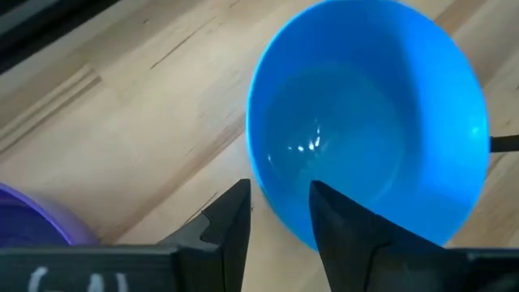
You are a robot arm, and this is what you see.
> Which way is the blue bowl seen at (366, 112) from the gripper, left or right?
right
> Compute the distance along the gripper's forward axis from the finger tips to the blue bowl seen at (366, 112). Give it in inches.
2.2
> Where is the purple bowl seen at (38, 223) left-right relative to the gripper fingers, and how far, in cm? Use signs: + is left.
+10.7
